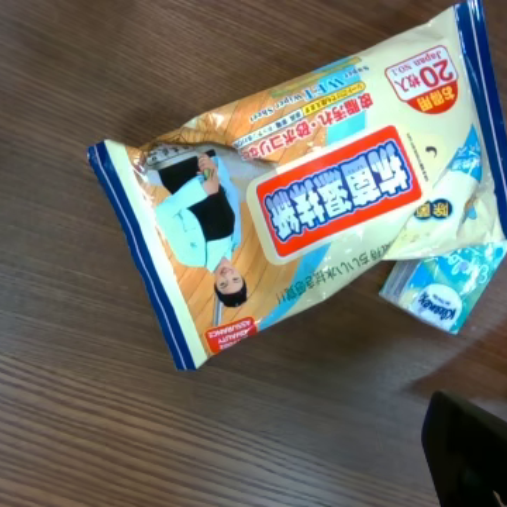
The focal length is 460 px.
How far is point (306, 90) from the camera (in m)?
0.239
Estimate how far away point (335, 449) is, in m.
0.330
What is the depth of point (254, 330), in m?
0.256
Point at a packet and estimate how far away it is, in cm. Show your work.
Location: (269, 197)
Edge pixels: (135, 260), (502, 118)
Apparent size = sqrt((502 - 135)^2 + (260 - 118)^2) = 394 px
Physical size ≈ 21.7 cm
Depth = focal length * physical size / apparent size = 460 * 21.7 / 394 = 25.3 cm
